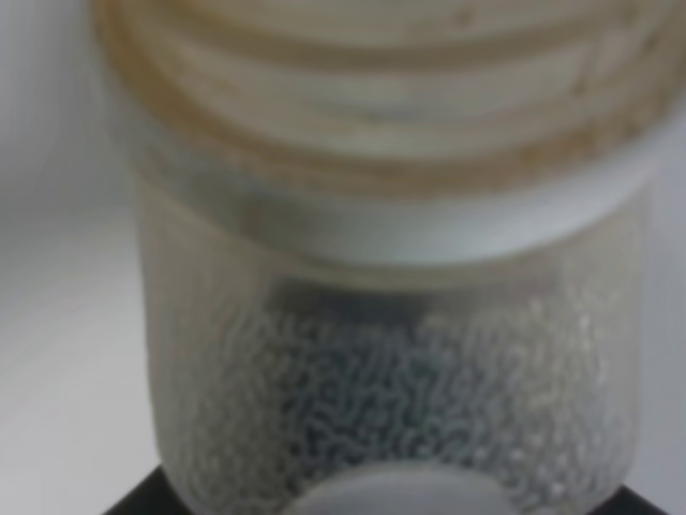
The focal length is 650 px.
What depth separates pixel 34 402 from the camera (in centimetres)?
18.8

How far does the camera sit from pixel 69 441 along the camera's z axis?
191mm

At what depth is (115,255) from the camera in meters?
0.207

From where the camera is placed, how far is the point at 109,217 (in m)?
0.207

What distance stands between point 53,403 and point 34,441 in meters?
0.011

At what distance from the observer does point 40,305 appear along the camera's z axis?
193 mm

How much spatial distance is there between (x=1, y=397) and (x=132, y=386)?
3.6cm

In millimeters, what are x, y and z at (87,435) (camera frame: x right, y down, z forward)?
(-76, 52, 194)

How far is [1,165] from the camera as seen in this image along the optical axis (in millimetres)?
192

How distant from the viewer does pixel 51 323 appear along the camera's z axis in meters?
0.194

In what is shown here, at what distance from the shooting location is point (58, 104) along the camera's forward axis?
204 mm

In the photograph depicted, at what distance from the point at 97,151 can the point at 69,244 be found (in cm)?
3.1

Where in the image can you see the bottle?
[386,323]

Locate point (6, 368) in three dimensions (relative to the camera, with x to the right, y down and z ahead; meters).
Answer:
(-0.096, 0.031, 0.186)

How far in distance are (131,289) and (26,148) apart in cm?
5.2
